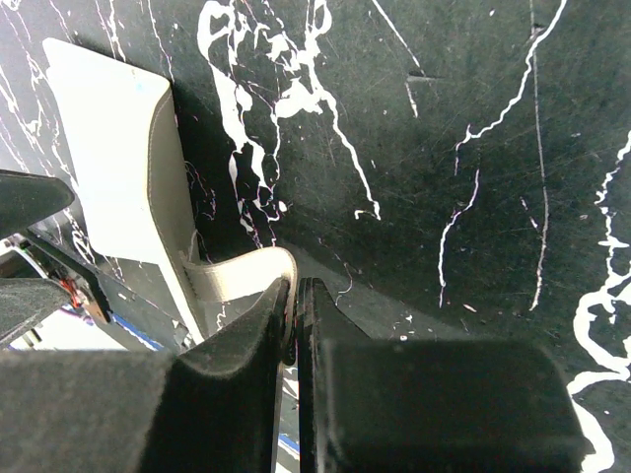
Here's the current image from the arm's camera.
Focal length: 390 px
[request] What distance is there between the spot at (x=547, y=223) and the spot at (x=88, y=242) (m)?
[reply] 0.327
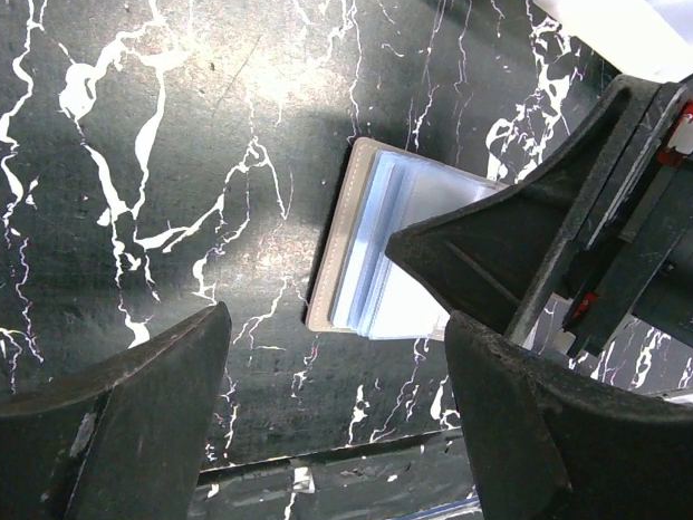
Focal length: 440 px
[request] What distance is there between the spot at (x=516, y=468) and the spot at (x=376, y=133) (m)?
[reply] 0.175
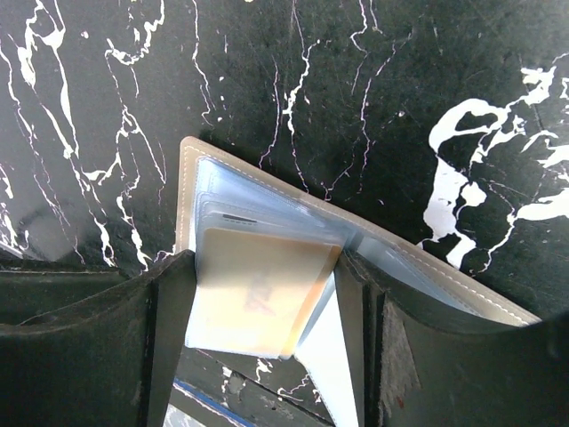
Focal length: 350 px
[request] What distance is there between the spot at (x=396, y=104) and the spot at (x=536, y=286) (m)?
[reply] 0.080
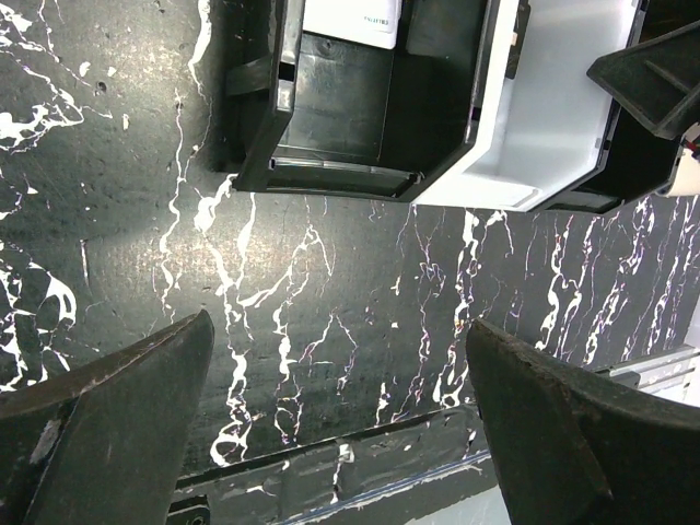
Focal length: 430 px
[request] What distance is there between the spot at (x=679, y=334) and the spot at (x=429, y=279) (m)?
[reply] 0.551
